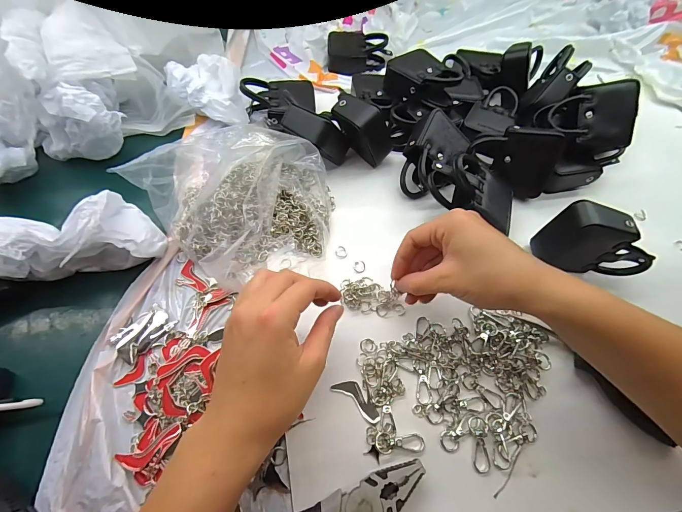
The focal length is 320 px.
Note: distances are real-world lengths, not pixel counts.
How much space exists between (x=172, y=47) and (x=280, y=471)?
0.558 meters

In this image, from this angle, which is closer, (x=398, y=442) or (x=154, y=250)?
(x=398, y=442)

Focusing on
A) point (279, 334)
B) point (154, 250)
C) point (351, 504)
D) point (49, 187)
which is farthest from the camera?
point (49, 187)

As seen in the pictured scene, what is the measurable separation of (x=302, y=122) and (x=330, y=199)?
0.297 feet

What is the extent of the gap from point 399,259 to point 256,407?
0.166 metres

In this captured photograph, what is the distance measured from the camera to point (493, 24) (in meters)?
0.627

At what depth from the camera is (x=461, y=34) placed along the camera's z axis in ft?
1.979

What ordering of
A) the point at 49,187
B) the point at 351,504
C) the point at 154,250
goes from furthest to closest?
1. the point at 49,187
2. the point at 154,250
3. the point at 351,504

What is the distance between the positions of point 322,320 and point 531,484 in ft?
0.685

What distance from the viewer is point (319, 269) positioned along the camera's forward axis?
0.338m

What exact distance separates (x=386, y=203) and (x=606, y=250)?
230mm

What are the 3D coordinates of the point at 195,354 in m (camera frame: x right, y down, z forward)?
(-0.128, 0.086, 0.283)

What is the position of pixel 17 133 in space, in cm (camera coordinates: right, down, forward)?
(-36.8, -13.9, 36.5)

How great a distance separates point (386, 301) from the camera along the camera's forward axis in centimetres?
32.2

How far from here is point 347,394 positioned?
0.911ft

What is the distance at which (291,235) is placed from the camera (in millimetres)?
343

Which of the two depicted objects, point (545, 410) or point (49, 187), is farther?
point (49, 187)

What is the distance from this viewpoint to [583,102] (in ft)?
1.231

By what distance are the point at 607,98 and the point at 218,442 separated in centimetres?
51.2

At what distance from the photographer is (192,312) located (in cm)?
30.8

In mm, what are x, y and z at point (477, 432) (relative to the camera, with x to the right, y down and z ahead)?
(113, 145, 265)

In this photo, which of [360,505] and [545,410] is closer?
[360,505]

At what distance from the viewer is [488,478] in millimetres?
252
